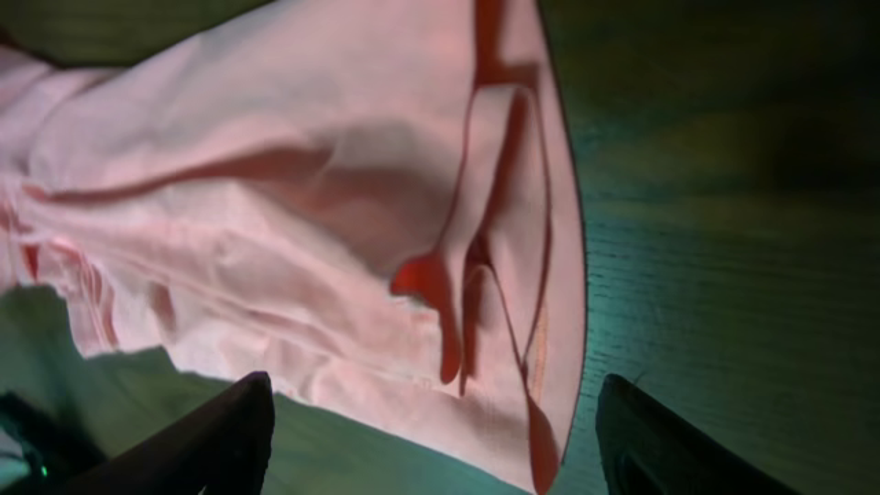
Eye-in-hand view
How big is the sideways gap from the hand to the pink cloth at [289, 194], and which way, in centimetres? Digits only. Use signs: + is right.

-6.1

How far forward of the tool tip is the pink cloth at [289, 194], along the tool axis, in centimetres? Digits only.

10.3

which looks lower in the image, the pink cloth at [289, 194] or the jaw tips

the jaw tips

